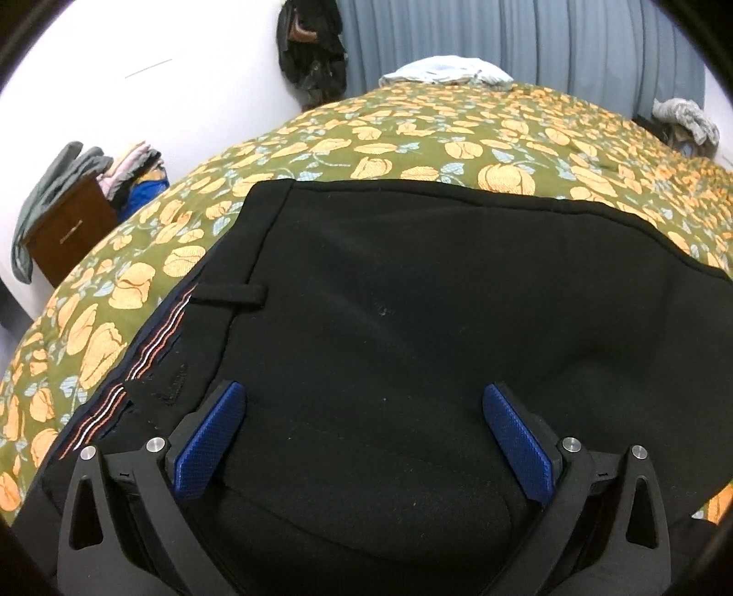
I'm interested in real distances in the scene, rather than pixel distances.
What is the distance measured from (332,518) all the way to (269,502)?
0.067 ft

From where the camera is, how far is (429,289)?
11.9cm

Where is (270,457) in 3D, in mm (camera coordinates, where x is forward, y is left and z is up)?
(81, 31, -52)

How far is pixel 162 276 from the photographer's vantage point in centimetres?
16.2

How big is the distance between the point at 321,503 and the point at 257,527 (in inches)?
0.94

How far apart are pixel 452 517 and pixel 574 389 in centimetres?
6.8

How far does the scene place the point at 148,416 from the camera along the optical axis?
90mm

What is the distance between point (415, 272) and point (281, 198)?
11.2 cm

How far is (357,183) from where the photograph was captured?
0.193 m

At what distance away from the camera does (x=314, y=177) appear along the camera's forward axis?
8.78 inches

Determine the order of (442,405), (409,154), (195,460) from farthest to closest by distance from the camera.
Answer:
(409,154), (442,405), (195,460)

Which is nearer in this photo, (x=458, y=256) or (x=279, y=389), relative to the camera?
(x=279, y=389)

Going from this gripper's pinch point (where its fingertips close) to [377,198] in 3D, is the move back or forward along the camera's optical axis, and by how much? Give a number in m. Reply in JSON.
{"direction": "forward", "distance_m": 0.045}

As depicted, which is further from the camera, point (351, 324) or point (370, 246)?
point (370, 246)

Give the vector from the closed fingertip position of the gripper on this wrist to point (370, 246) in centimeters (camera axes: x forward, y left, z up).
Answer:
(0.9, -0.4, 6.3)

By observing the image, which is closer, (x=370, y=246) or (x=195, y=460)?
(x=195, y=460)

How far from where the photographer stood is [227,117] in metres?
1.497

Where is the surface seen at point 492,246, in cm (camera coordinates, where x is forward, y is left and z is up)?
(13.4, -6.7, 2.9)

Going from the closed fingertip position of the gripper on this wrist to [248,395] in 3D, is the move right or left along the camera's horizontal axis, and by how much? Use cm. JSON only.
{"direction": "left", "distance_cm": 4.4}

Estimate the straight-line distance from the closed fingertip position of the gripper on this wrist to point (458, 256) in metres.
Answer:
0.074

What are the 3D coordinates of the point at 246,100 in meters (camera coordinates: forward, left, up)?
(1.538, 0.841, 1.472)

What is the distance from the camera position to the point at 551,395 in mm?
87

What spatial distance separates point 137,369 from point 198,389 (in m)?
0.051

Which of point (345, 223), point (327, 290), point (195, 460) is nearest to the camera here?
point (195, 460)

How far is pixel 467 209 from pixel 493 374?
4.14 inches

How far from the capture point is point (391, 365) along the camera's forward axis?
0.101m

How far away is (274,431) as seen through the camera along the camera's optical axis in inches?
3.50
